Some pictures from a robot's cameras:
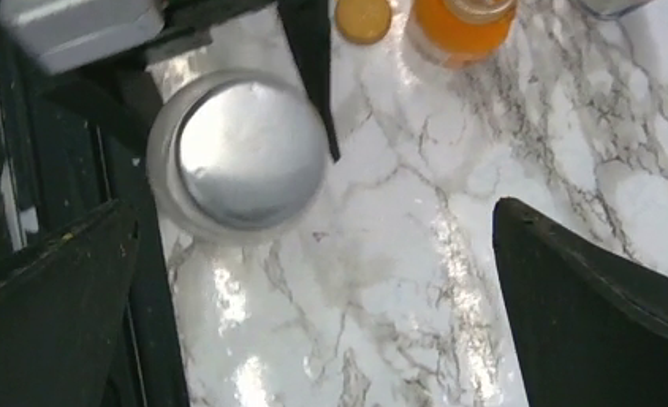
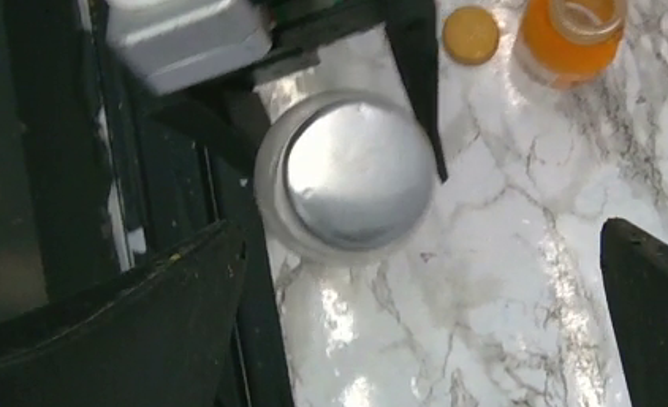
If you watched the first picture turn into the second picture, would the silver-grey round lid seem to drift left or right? right
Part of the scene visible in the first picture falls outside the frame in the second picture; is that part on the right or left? right
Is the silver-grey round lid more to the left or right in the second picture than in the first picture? right
